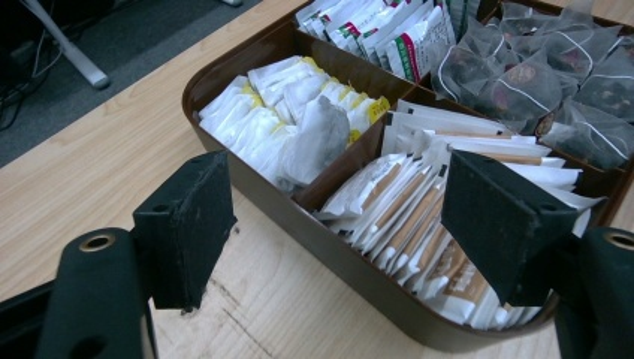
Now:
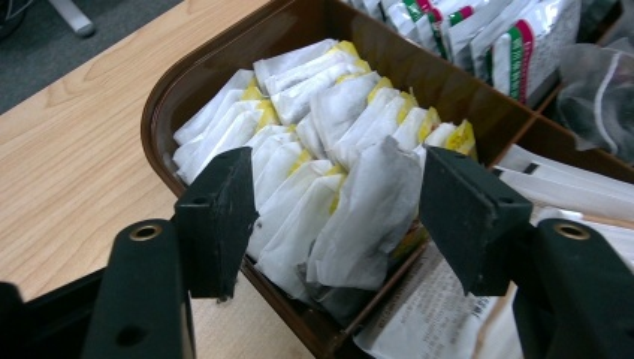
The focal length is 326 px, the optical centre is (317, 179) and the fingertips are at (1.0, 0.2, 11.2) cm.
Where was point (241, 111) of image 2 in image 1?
[240, 99]
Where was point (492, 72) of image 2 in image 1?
[389, 63]
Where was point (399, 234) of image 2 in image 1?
[336, 155]
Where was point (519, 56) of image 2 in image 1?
[405, 53]
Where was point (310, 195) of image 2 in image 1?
[284, 143]
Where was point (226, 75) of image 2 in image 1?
[230, 79]
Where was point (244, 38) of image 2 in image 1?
[241, 55]
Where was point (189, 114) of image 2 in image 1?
[208, 101]
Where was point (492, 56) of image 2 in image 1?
[387, 53]
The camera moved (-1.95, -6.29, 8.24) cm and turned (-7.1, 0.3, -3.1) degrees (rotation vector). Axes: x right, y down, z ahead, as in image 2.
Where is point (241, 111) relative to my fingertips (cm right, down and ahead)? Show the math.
Match in image 1: (240, 99)
Lens distortion: small
Corrected for the turn = (240, 99) rotated by (7.1, -0.3, 3.1) degrees = (241, 50)
Disparity in y = 50 - 111 = -61 px
Pixels from centre = 50 - 179 = -129 px
Depth = (focal length * move down - pixels from centre * move ahead) / disparity = (326 * (-6.29) - (-129) * 8.24) / (-61) = (-2050.54 - (-1062.96)) / (-61) = -987.58 / (-61) = 16.2 cm
Right of the camera = (x - centre x) * depth / focal length = (241 - 317) * 16.2 / 326 = -3.8 cm
Down from the camera = (y - centre y) * depth / focal length = (111 - 179) * 16.2 / 326 = -3.4 cm
Offset = (right, down, depth) - fingertips = (-3.8, -3.4, 16.2) - (1.0, 0.2, 11.2) = (-4.8, -3.6, 5.0) cm
Between the fingers? no
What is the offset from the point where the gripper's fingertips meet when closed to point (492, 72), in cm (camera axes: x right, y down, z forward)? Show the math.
Match in image 1: (389, 63)
Lens distortion: small
Corrected for the turn = (389, 63) rotated by (7.1, -0.3, 3.1) degrees = (399, 20)
Disparity in x = 399 - 492 = -93 px
Pixels from centre = 399 - 317 = 82 px
Depth = (focal length * move right - pixels from centre * move ahead) / disparity = (326 * (-1.95) - 82 * 8.24) / (-93) = (-635.7 - 675.68) / (-93) = -1311.38 / (-93) = 14.1 cm
Right of the camera = (x - centre x) * depth / focal length = (492 - 317) * 14.1 / 326 = 7.6 cm
Down from the camera = (y - centre y) * depth / focal length = (72 - 179) * 14.1 / 326 = -4.6 cm
Offset = (right, down, depth) - fingertips = (7.6, -4.6, 14.1) - (1.0, 0.2, 11.2) = (6.6, -4.8, 2.9) cm
Between the fingers? no
